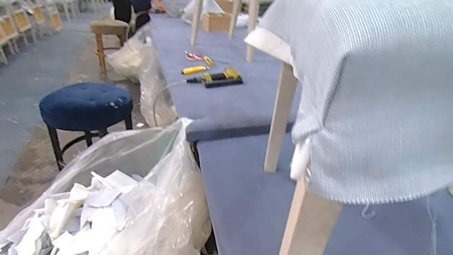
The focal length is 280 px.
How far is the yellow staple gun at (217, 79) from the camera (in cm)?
124.8
